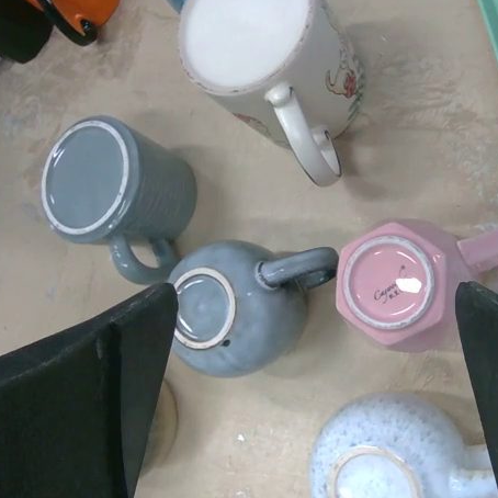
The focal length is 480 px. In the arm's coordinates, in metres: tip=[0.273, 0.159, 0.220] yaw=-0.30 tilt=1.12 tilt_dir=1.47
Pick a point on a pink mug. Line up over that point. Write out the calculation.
Pink mug: at (391, 285)
Going straight down, the gripper lands at: (393, 305)
Gap right in the picture ~ -0.002 m
Gap up in the picture ~ 0.010 m
Picture right, in the arm's axes = (cos(yaw), sin(yaw)) = (cos(-0.30), sin(-0.30)) = (0.955, -0.296)
Picture up, in the arm's axes = (-sin(yaw), cos(yaw)) = (0.296, 0.955)
Move = gap right * picture right + gap up * picture up = -0.002 * (0.955, -0.296) + 0.010 * (0.296, 0.955) = (0.001, 0.010) m
Goal = tip + move = (0.273, 0.159) + (0.001, 0.010) = (0.274, 0.169) m
Length of the move = sqrt(0.001**2 + 0.010**2) = 0.010 m
Already lined up (within 0.02 m)? 0.010 < 0.02, so yes
